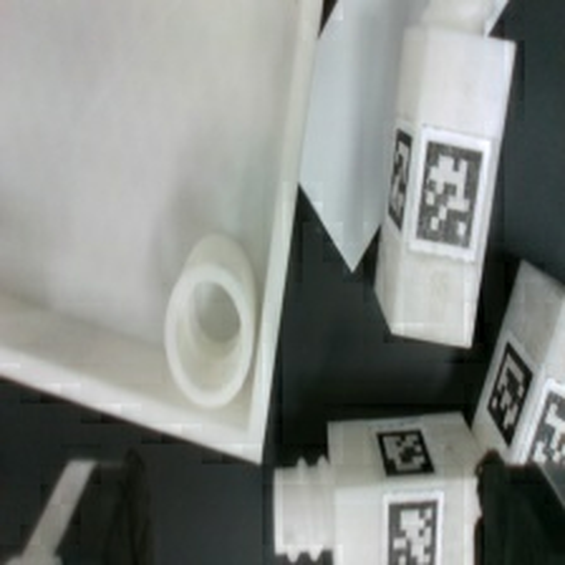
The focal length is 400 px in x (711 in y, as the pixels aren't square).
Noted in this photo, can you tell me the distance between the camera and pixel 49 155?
0.17 metres

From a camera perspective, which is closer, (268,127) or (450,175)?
(450,175)

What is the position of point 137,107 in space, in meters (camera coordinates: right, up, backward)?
(-0.061, 0.039, -0.163)

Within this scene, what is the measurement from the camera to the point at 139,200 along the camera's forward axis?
169mm

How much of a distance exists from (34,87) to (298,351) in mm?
126

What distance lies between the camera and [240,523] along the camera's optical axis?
0.644 ft

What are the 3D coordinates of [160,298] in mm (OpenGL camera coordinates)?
(-56, -5, -176)

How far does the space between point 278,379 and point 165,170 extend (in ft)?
0.24

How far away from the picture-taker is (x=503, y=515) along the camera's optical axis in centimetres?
7.7

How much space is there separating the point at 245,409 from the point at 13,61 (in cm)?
12.2

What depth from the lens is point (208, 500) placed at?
7.63 inches

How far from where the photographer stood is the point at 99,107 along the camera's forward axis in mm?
163

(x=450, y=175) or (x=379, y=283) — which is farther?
(x=379, y=283)

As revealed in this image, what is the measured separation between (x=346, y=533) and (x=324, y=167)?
8.5 cm

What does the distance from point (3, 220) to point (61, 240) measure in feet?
0.08

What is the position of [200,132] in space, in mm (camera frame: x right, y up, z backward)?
(-36, 34, -165)

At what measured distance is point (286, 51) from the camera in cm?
16.0

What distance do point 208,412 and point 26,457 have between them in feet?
0.33

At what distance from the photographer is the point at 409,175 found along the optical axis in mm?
140

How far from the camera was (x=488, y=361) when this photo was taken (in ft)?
0.60

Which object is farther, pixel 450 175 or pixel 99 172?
pixel 99 172
